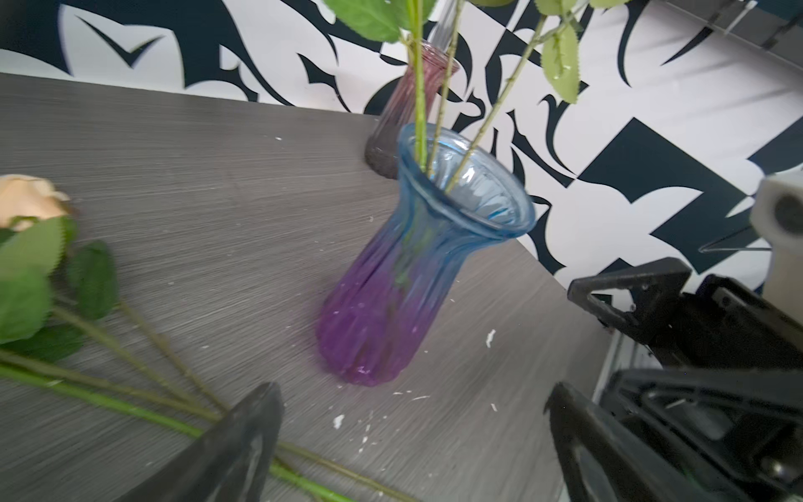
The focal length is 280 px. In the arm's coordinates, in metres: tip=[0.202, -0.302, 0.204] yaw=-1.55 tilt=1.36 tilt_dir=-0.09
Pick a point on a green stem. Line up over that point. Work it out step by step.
Green stem: at (96, 333)
Going straight down, the gripper lands: below the picture
Gap right in the picture ≈ -0.170 m
Gap up in the picture ≈ 0.081 m
Picture right, in the arm's axes = (cos(yaw), sin(yaw)) = (cos(-1.55), sin(-1.55)) = (0.021, -1.000)
Picture up, in the arm's axes = (-sin(yaw), cos(yaw)) = (1.000, 0.021)
Move = gap right × picture right + gap up × picture up = -0.170 × (0.021, -1.000) + 0.081 × (1.000, 0.021) = (0.077, 0.172) m
Target = tip + move = (0.202, -0.302) + (0.077, 0.172) = (0.279, -0.130) m
Distance to move = √(0.077² + 0.172²) = 0.188 m
Lined up to begin with (within 0.02 m)? 0.188 ≥ 0.02, so no
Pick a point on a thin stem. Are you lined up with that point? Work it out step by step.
Thin stem: at (138, 319)
Going straight down, the gripper lands: below the picture
Gap right in the picture ≈ -0.160 m
Gap up in the picture ≈ 0.104 m
Picture right, in the arm's axes = (cos(yaw), sin(yaw)) = (cos(-1.55), sin(-1.55)) = (0.021, -1.000)
Picture up, in the arm's axes = (-sin(yaw), cos(yaw)) = (1.000, 0.021)
Move = gap right × picture right + gap up × picture up = -0.160 × (0.021, -1.000) + 0.104 × (1.000, 0.021) = (0.101, 0.162) m
Target = tip + move = (0.202, -0.302) + (0.101, 0.162) = (0.303, -0.140) m
Distance to move = √(0.101² + 0.162²) = 0.191 m
Lined up (within 0.02 m)? 0.191 ≥ 0.02, so no
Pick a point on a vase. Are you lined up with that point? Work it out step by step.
Vase: at (383, 302)
Going straight down, the gripper lands: below the picture
Gap right in the picture ≈ 0.015 m
Gap up in the picture ≈ 0.097 m
Picture right, in the arm's axes = (cos(yaw), sin(yaw)) = (cos(-1.55), sin(-1.55)) = (0.021, -1.000)
Picture up, in the arm's axes = (-sin(yaw), cos(yaw)) = (1.000, 0.021)
Move = gap right × picture right + gap up × picture up = 0.015 × (0.021, -1.000) + 0.097 × (1.000, 0.021) = (0.097, -0.013) m
Target = tip + move = (0.202, -0.302) + (0.097, -0.013) = (0.299, -0.315) m
Distance to move = √(0.097² + (-0.013)²) = 0.098 m
Lined up (within 0.02 m)? 0.098 ≥ 0.02, so no
